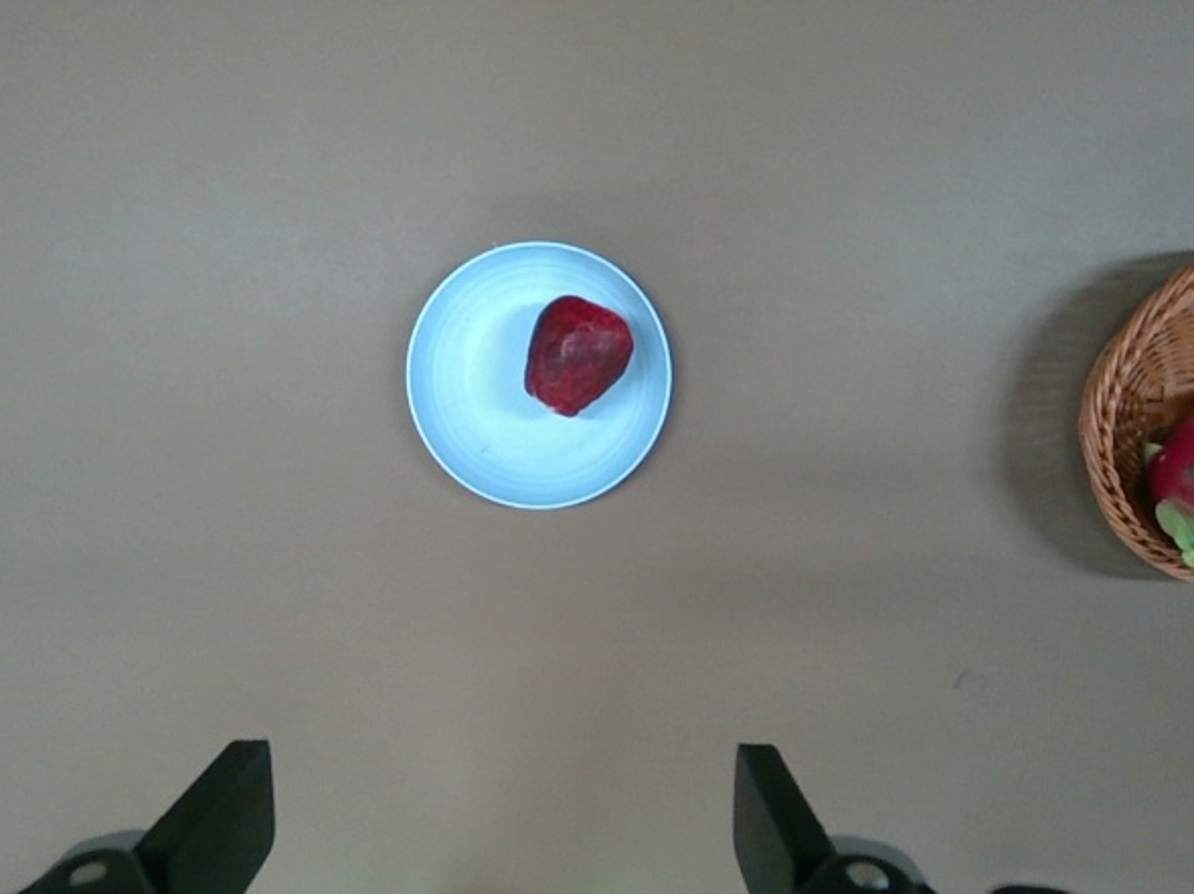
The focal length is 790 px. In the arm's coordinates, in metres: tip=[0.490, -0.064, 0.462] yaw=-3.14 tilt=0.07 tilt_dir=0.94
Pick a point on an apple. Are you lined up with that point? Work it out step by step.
Apple: pixel (579, 348)
Where the gripper would land: (565, 488)
Offset right in the picture ≈ 0.013 m
Offset up in the picture ≈ 0.104 m
Picture right, in the arm's axes = (cos(yaw), sin(yaw)) = (cos(-3.14), sin(-3.14)) = (-1.000, -0.002)
Picture up, in the arm's axes = (-sin(yaw), cos(yaw)) = (0.002, -1.000)
Move = offset right × picture right + offset up × picture up = 0.013 × (-1.000, -0.002) + 0.104 × (0.002, -1.000) = (-0.013, -0.104) m
Goal = tip + move = (0.490, -0.064) + (-0.013, -0.104) = (0.477, -0.168) m
Length of the move = √((-0.013)² + (-0.104)²) = 0.105 m
Lined up (within 0.02 m)? 0.105 ≥ 0.02, so no
